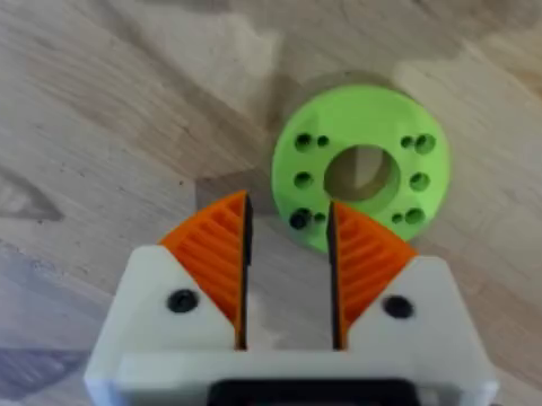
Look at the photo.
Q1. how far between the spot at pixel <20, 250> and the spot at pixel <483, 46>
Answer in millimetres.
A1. 268

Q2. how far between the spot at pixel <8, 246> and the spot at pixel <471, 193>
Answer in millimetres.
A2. 259

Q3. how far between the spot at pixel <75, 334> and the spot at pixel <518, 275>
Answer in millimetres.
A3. 272

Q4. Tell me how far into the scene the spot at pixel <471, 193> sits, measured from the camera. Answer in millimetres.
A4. 226

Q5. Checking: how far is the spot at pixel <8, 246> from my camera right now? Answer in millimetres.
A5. 234

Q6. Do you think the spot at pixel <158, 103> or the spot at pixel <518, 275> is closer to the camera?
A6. spot at pixel <158, 103>

